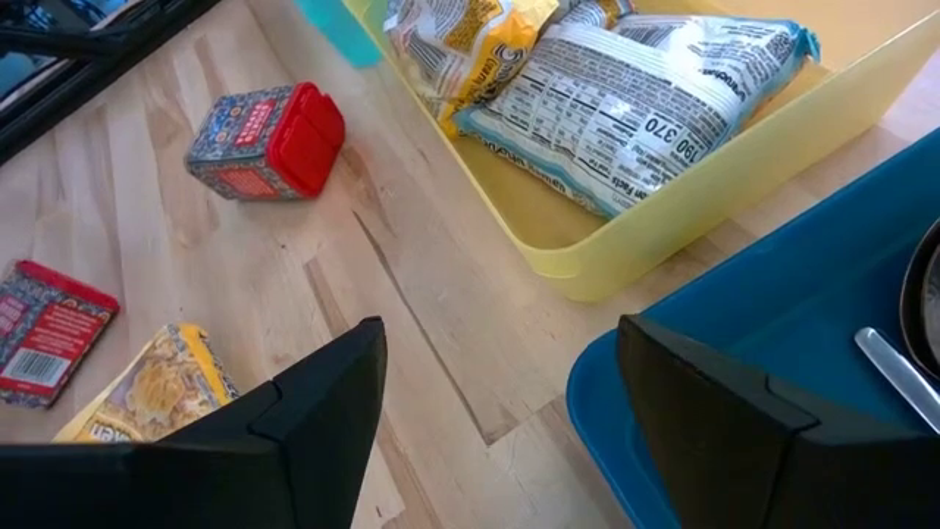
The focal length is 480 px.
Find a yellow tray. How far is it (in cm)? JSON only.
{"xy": [589, 254], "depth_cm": 16.4}
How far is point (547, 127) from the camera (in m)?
0.220
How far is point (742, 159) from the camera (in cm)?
16.5
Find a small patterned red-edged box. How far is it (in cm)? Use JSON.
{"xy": [56, 313], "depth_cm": 30.1}
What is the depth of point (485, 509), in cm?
19.3
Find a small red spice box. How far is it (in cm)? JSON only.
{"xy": [262, 155], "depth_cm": 28.1}
